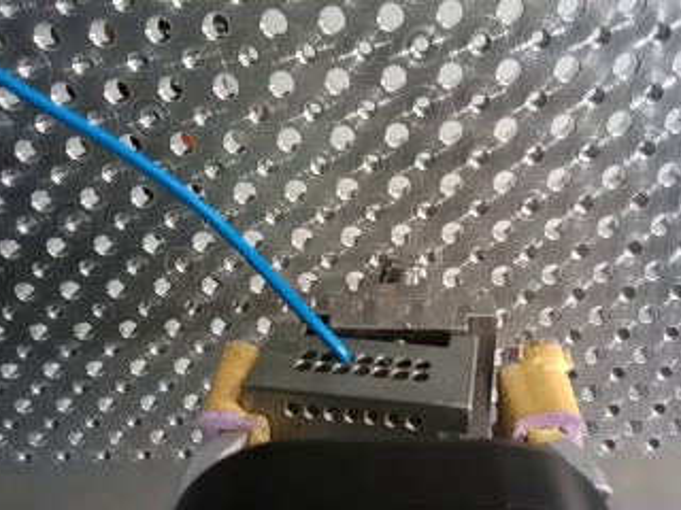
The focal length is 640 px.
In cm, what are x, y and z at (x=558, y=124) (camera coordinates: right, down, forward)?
(7.9, -4.8, 22.9)

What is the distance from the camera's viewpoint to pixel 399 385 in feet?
0.460

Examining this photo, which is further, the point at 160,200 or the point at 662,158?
the point at 160,200

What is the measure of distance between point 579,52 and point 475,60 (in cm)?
3.6

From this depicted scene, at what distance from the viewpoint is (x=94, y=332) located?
28.8cm

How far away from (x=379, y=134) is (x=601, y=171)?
0.084 metres

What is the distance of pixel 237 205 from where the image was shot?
25.5cm

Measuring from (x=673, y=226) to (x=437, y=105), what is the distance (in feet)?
0.341

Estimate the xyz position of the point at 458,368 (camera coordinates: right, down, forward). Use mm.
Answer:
(27, 26, 143)

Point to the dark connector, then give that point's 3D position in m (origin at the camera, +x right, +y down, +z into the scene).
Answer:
(367, 377), at (0.006, 0.028, 0.144)

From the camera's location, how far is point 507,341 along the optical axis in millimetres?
271

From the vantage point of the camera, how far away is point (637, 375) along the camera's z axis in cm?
27.2

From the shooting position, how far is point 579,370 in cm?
27.3

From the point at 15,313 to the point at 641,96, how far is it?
0.878 feet

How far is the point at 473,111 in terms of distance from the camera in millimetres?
230

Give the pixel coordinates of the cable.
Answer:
(147, 173)

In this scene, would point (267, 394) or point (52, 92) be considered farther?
point (52, 92)

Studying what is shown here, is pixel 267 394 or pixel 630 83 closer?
pixel 267 394

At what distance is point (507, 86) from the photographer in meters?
0.226
